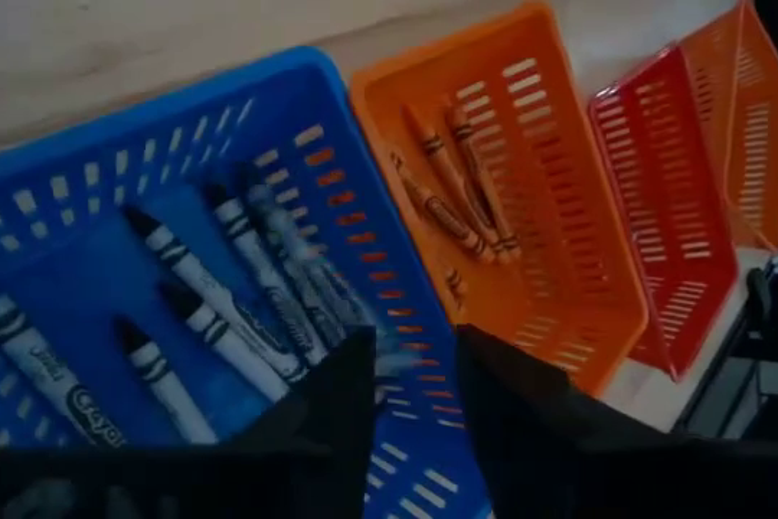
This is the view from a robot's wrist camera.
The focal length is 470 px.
Operator: I need to line up with the blue tray seen at x=90, y=188. How far sideways?
Robot: 8 centimetres left
Operator: if the hand moves 3 centimetres straight ahead, does it still fall short of the blue tray seen at x=90, y=188
Robot: no
Operator: camera view, up or down, to get the fingers pointed at the blue tray seen at x=90, y=188
Robot: up
